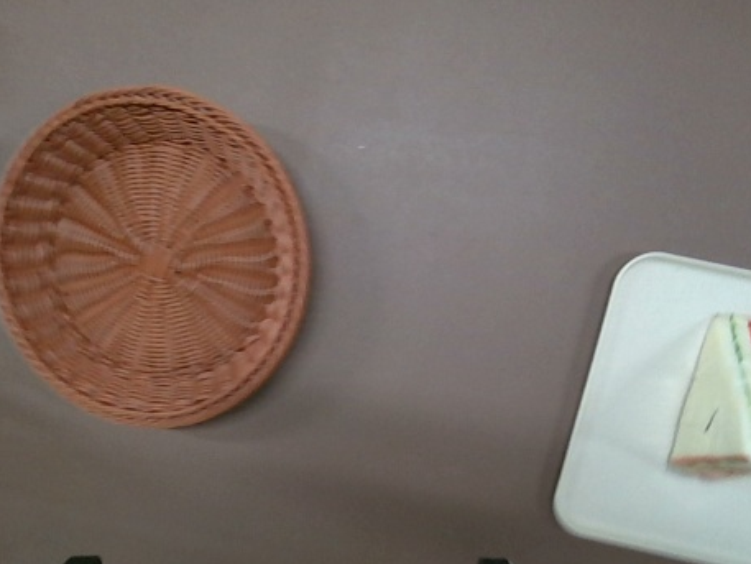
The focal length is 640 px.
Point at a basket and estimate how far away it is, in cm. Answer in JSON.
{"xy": [148, 255], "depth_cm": 59.4}
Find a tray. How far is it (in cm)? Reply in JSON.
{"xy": [633, 505], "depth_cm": 58.7}
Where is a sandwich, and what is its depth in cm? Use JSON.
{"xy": [737, 395], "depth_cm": 50.1}
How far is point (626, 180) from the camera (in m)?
0.55
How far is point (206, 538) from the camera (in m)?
0.65
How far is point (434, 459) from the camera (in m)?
0.60
